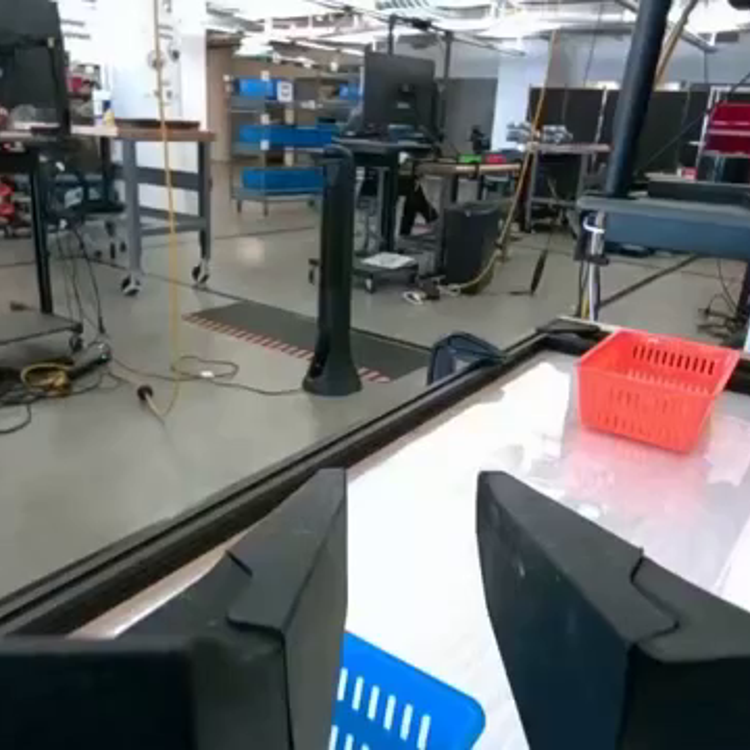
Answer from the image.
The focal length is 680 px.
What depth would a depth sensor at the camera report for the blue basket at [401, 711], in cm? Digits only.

23.6

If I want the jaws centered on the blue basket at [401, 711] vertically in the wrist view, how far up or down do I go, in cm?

13.4 down

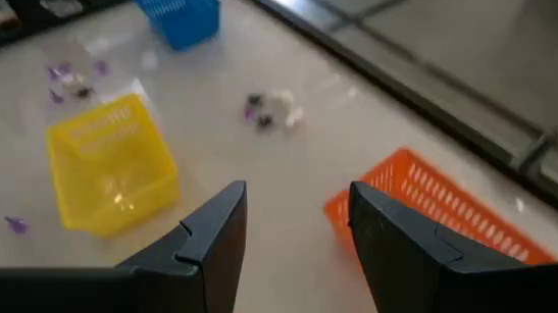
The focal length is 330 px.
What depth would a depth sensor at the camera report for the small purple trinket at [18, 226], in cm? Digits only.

35.7

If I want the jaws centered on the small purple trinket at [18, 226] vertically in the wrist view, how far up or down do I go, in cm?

15.4 down

